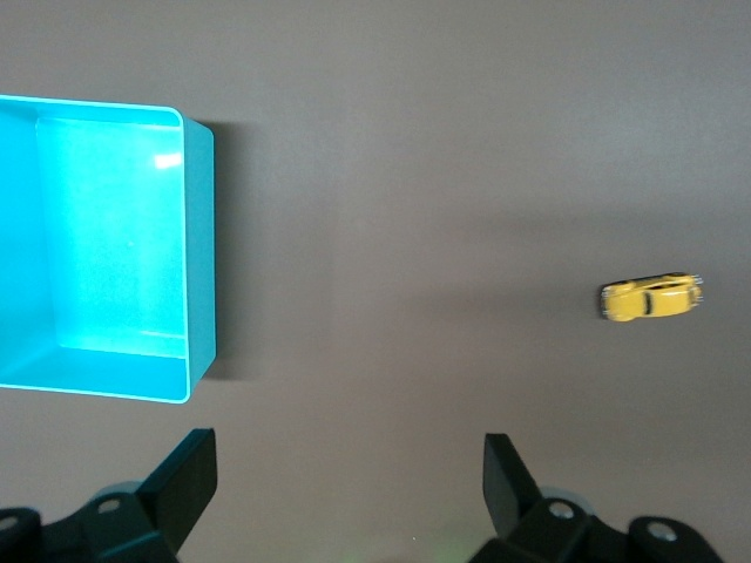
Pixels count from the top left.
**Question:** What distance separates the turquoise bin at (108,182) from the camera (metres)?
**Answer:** The camera is 0.565 m from the turquoise bin at (108,182).

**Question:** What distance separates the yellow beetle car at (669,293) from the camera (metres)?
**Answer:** The camera is 0.529 m from the yellow beetle car at (669,293).

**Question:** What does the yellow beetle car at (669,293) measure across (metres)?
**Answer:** Around 0.048 m, I'd say.

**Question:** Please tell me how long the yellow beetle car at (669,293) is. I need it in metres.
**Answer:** About 0.118 m, I think.

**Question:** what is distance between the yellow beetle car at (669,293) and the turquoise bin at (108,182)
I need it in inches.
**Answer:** Best guess: 27.4 in.

